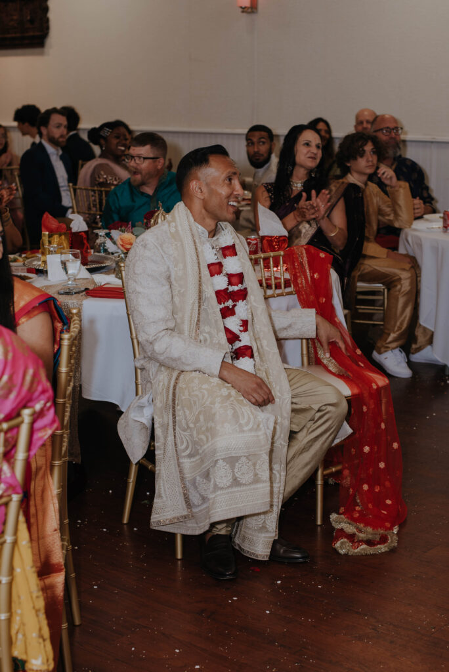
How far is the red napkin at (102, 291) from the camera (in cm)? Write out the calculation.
Edge pixels: (86, 290), (124, 292)
Real size ~ 14.6 cm
Size in the image = sqrt((124 - 86)**2 + (292 - 290)**2) = 38 px
Focal length ~ 770 px
Depth = focal length * real size / size in the image = 770 * 14.6 / 38 = 295.8 cm
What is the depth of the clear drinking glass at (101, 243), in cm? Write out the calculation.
Edge pixels: (101, 229), (101, 253)
Real size ~ 11.6 cm
Size in the image = 253 - 229 = 24 px
Depth = focal length * real size / size in the image = 770 * 11.6 / 24 = 372.2 cm
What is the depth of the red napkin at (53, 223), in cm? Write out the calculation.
Edge pixels: (41, 225), (66, 225)
Real size ~ 11.2 cm
Size in the image = 66 - 41 = 25 px
Depth = focal length * real size / size in the image = 770 * 11.2 / 25 = 345.0 cm
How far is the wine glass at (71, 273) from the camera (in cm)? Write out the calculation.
Edge pixels: (70, 249), (70, 294)
Real size ~ 18.6 cm
Size in the image = 294 - 249 = 45 px
Depth = focal length * real size / size in the image = 770 * 18.6 / 45 = 318.3 cm
